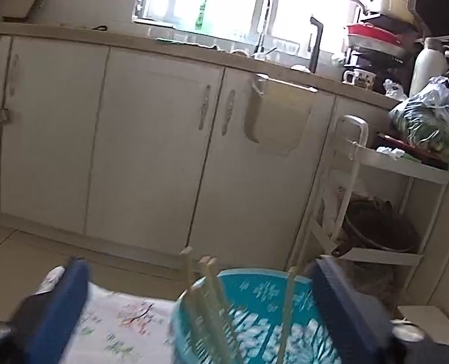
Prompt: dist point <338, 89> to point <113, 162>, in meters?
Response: 0.776 m

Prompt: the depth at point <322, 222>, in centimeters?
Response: 109.8 cm

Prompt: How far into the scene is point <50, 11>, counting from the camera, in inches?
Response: 55.7 in

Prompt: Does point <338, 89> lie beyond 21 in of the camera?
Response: Yep

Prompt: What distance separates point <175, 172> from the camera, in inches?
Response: 45.0 in

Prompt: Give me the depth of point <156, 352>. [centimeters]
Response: 33.8 cm

